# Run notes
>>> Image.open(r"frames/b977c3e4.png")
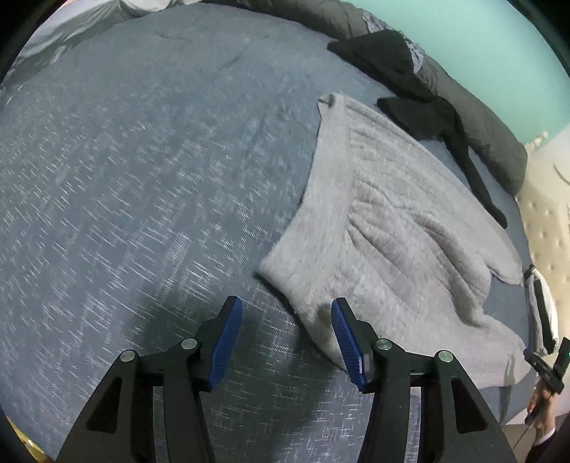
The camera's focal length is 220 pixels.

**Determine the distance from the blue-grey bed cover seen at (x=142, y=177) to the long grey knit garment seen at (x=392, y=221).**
234mm

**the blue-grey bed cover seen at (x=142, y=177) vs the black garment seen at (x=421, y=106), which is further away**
The black garment

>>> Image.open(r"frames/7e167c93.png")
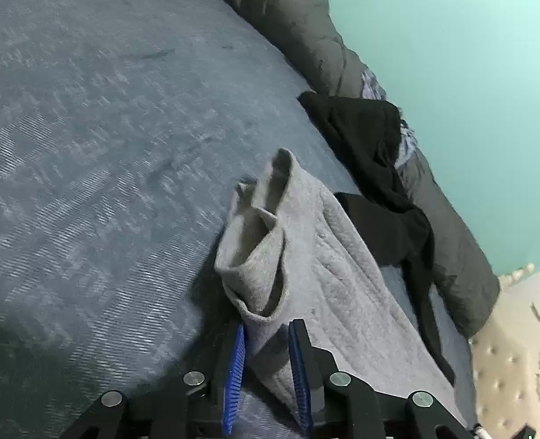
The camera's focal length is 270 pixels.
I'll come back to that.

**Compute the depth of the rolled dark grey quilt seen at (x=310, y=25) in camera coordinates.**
609mm

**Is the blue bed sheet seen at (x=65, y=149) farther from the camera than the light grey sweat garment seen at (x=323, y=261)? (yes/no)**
No

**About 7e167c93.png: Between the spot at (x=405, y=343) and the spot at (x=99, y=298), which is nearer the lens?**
The spot at (x=99, y=298)

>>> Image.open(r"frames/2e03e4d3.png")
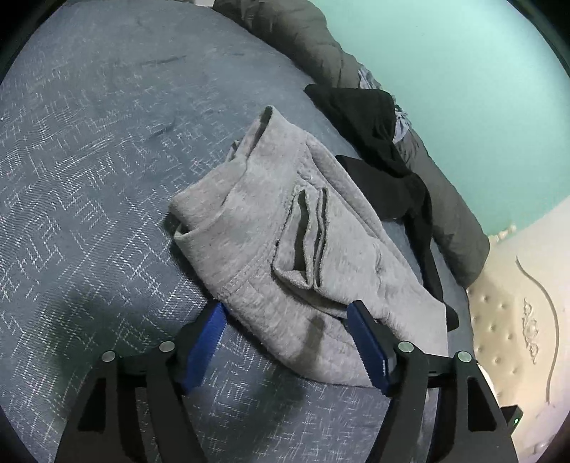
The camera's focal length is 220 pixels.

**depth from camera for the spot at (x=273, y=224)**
135mm

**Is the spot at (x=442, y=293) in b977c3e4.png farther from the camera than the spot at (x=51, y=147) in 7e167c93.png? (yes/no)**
Yes

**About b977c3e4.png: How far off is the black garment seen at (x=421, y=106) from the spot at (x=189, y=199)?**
588mm

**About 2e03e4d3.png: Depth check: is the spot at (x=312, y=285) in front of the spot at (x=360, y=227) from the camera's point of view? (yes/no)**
Yes

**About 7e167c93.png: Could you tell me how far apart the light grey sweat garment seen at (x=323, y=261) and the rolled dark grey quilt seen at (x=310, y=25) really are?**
705mm

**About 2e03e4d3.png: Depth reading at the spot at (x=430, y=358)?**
66mm

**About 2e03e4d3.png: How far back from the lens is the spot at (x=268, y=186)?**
136mm

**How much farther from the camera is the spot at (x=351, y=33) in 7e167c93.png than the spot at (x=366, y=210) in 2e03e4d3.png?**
578mm

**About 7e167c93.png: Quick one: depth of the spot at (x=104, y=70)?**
164mm

